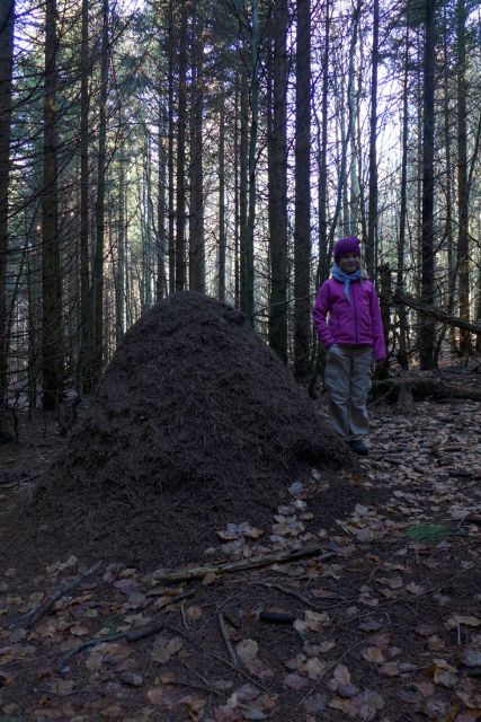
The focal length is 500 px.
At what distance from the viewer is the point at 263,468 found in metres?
4.04

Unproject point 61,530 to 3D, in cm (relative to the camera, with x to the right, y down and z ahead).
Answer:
(-138, 130, 382)

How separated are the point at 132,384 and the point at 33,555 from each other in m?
1.57

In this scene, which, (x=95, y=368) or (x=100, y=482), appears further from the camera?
(x=95, y=368)

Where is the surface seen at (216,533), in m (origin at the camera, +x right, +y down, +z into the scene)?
(-0.17, 1.21, 3.51)

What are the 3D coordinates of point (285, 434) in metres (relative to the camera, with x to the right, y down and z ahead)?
(0.38, 0.63, 4.22)

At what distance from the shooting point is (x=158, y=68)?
14023 mm

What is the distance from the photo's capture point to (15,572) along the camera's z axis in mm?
3525

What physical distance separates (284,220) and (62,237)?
16.3 ft

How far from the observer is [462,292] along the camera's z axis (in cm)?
1458

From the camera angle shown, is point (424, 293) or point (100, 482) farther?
point (424, 293)

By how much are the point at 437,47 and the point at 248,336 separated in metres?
13.5

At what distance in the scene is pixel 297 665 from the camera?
2.39 meters

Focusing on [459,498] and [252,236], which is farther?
[252,236]

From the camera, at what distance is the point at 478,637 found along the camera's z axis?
2375 mm

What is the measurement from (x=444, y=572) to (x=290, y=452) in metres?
1.55

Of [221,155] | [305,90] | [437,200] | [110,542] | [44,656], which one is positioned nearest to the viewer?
[44,656]

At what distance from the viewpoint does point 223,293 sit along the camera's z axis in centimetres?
2084

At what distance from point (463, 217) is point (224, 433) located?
8.69m

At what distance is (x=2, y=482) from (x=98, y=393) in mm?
1936

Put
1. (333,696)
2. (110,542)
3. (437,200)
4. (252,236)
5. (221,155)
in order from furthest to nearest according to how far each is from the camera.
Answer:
(437,200)
(221,155)
(252,236)
(110,542)
(333,696)

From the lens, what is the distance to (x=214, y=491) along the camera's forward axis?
3777 mm

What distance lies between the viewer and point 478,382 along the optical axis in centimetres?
877
